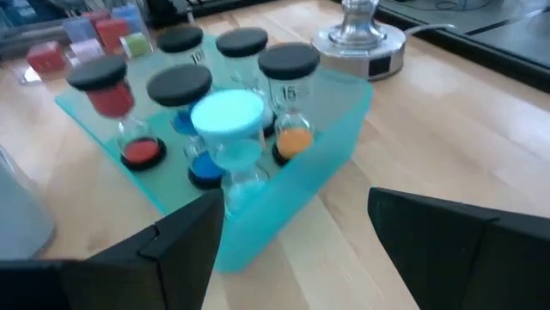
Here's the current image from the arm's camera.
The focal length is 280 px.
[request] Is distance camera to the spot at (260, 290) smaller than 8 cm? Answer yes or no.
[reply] no
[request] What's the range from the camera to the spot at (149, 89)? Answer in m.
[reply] The depth is 0.194 m.
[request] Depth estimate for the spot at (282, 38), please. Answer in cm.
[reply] Roughly 49.7 cm.
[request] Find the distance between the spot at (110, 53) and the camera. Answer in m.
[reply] That's 0.499 m.
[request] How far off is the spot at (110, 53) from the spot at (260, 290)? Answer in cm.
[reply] Approximately 50.4 cm.
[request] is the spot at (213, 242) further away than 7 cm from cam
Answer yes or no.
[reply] yes
